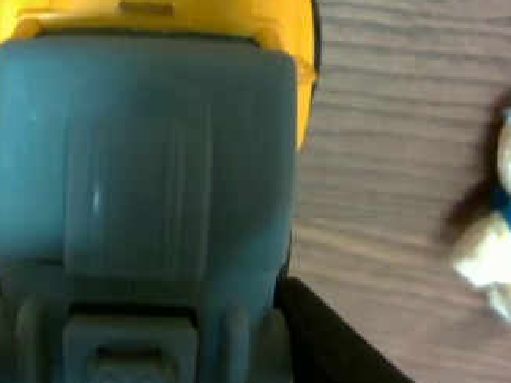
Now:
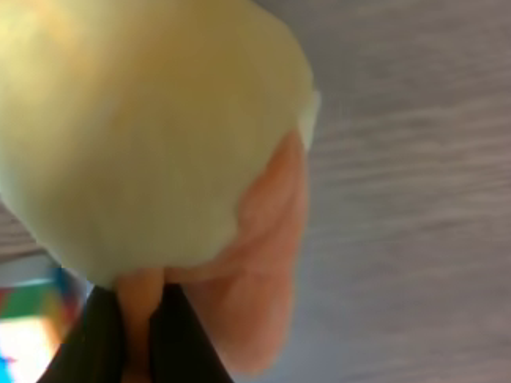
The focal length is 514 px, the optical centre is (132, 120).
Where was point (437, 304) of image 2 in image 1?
out of view
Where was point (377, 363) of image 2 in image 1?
out of view
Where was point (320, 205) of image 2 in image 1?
[470, 333]
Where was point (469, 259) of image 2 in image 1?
out of view
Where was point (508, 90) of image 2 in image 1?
out of view
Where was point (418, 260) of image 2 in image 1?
out of view
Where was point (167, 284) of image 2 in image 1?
on the gripper
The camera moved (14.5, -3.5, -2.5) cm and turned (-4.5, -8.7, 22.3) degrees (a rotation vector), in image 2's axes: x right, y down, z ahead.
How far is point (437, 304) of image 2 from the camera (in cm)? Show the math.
In image 1: out of view, so can't triangulate
Depth ≈ 28.9 cm
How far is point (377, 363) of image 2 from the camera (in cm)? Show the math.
In image 1: out of view, so can't triangulate
Depth ≈ 30.6 cm
